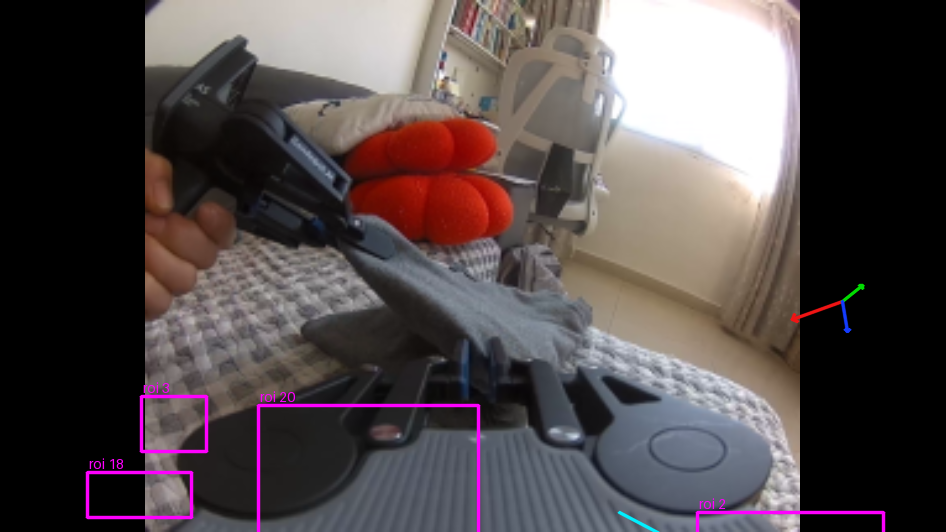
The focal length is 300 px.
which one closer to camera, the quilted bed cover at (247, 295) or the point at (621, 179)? The closer one is the quilted bed cover at (247, 295).
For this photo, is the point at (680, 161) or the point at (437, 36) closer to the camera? The point at (437, 36) is nearer the lens.
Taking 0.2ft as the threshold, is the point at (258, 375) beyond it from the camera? Yes
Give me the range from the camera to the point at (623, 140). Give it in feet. It's 6.1ft away.
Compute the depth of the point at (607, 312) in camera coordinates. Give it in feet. The depth is 4.8ft.
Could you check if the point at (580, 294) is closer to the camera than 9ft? Yes
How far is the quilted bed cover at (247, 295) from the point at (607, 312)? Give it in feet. Just about 5.1ft.
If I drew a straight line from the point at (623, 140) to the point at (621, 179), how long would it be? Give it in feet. The distance is about 1.0ft.
